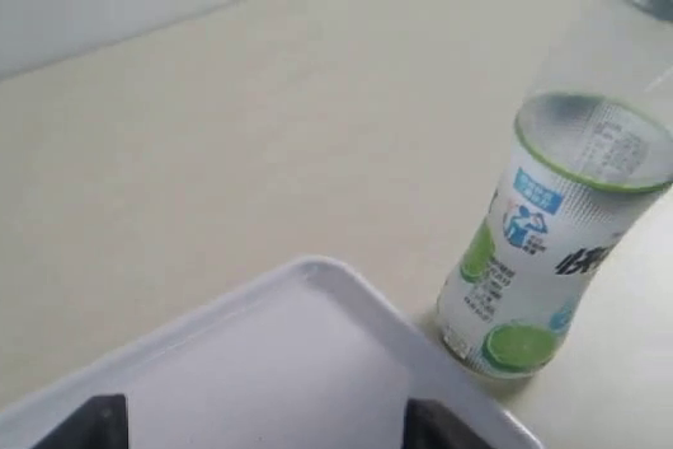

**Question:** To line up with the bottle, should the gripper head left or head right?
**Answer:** right

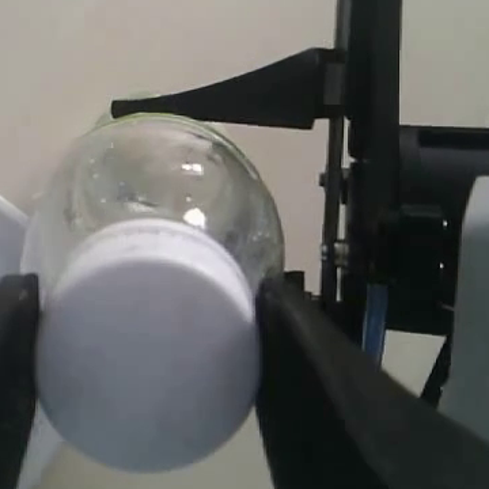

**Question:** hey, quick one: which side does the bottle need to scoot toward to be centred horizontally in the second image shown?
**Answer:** right

